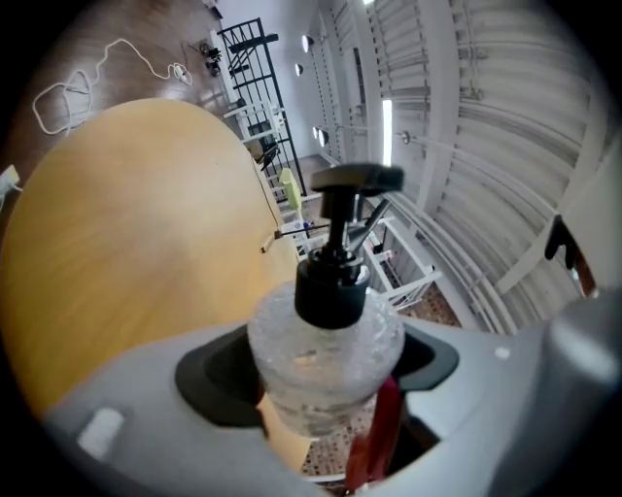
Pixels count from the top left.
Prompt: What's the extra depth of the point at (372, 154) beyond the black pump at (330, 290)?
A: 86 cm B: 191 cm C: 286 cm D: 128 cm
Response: C: 286 cm

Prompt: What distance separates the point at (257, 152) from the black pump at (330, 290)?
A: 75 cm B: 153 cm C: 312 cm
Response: C: 312 cm

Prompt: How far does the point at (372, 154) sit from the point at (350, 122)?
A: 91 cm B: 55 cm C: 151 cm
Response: C: 151 cm

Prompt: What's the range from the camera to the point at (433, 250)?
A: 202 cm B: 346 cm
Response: A: 202 cm

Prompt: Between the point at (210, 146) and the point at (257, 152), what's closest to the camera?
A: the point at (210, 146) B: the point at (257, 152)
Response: A: the point at (210, 146)

